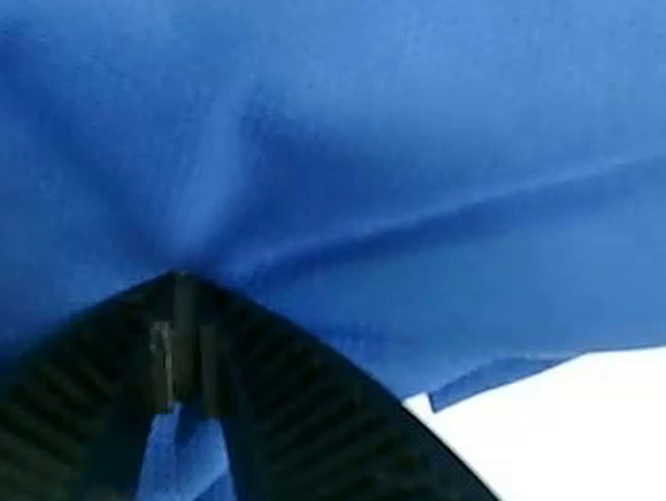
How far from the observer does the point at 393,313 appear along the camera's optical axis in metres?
0.140

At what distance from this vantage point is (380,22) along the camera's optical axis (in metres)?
0.121

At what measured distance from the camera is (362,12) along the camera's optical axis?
4.73 inches

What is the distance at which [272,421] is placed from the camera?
3.88 inches

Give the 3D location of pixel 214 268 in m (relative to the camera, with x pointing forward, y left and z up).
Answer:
(0.131, 0.018, -0.003)

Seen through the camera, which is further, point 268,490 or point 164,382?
point 164,382

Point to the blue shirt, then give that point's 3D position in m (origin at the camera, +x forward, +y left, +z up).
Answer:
[255,12], at (0.117, 0.011, 0.033)

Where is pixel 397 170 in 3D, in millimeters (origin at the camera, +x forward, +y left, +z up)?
(130, -10, 12)

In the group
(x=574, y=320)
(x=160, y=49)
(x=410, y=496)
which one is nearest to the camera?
(x=410, y=496)

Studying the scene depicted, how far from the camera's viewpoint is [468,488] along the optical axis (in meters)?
0.090

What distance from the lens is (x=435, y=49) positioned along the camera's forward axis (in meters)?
0.124

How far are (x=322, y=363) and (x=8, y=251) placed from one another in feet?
0.159

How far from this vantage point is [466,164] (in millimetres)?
133

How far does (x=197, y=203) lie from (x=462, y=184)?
40 millimetres

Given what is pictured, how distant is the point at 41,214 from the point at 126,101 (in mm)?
21

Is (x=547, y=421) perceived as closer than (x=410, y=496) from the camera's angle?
No

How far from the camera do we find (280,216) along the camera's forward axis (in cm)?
13.0
